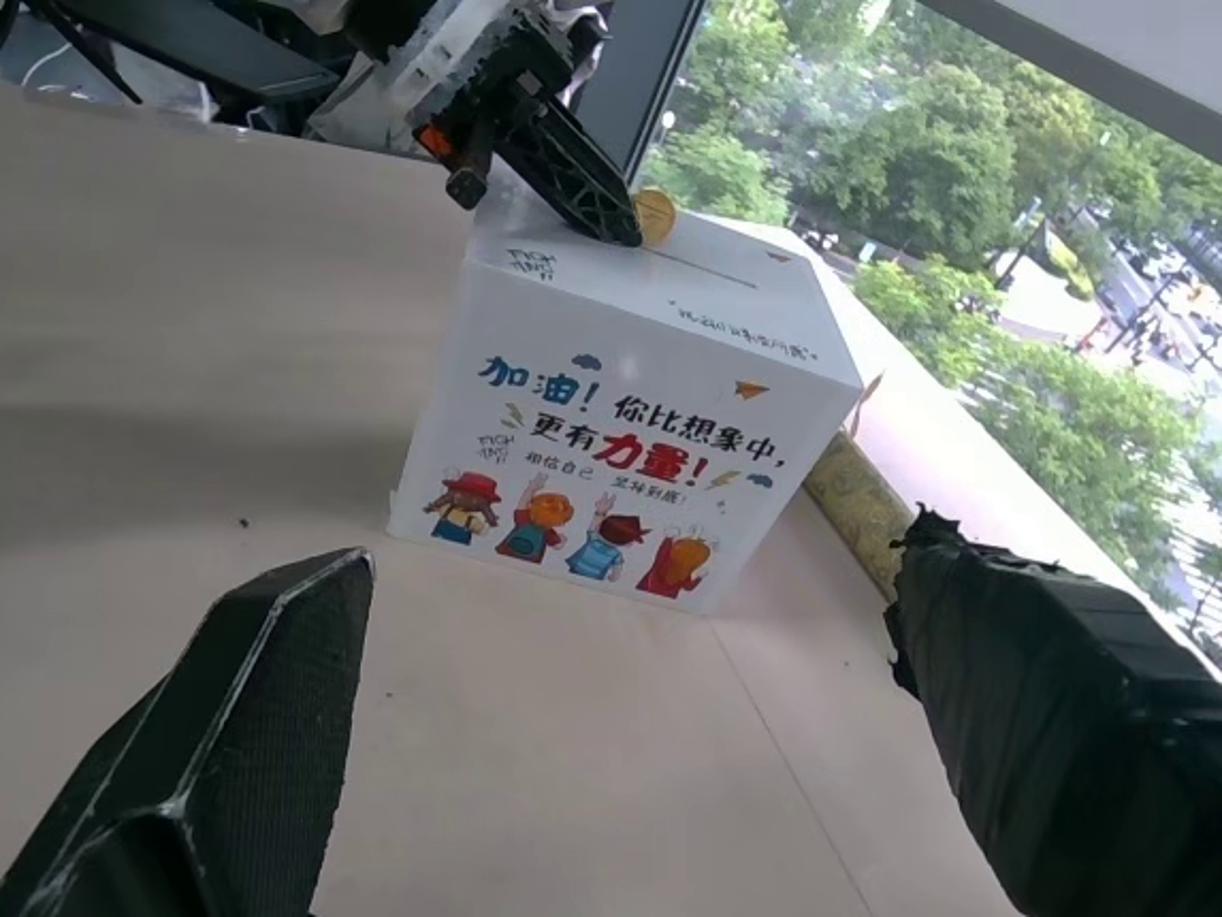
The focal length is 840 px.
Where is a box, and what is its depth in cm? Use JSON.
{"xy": [638, 404], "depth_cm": 34.1}
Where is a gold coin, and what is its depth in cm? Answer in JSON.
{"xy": [657, 212], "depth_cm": 37.5}
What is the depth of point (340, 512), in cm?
39.1
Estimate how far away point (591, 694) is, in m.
0.367
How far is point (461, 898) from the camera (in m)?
0.284
